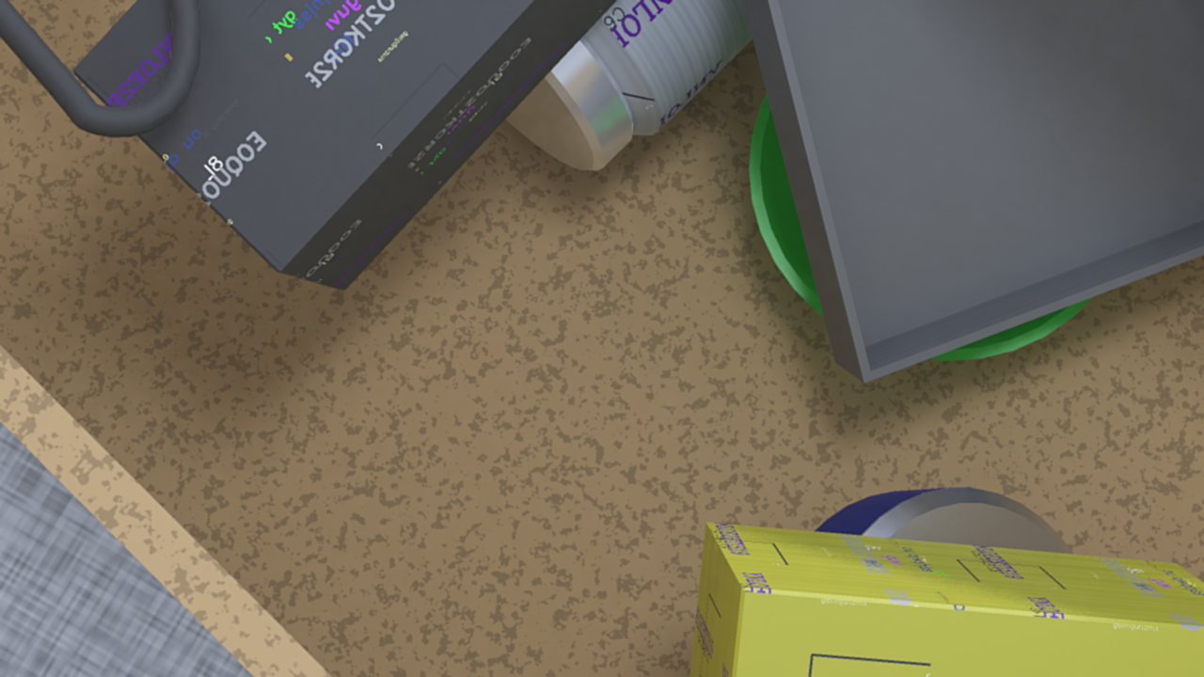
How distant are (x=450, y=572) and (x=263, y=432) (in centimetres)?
6.6

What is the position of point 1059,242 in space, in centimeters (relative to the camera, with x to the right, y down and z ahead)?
(12.3, -2.6, 69.7)

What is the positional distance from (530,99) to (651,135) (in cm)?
5.9

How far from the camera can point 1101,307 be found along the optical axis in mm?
734

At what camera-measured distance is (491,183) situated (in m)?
0.74

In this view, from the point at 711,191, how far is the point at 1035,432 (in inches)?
4.49

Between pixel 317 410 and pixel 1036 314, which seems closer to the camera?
pixel 1036 314

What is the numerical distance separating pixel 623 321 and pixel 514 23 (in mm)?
155

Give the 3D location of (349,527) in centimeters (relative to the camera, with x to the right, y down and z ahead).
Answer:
(-7.0, 5.3, 71.9)

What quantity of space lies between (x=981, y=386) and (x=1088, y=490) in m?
0.04

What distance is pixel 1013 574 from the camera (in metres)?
0.60

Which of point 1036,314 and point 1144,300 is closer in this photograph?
point 1036,314

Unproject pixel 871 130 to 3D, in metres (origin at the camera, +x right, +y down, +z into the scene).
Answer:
(0.070, -0.054, 0.673)

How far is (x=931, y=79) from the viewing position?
0.67 metres

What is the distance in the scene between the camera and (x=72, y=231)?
2.418 ft

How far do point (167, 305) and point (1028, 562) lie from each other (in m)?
0.26

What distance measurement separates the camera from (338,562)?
71.6 cm

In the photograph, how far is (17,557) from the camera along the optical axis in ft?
2.36

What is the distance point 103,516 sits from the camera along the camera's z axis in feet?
1.64

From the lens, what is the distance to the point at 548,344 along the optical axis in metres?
0.73
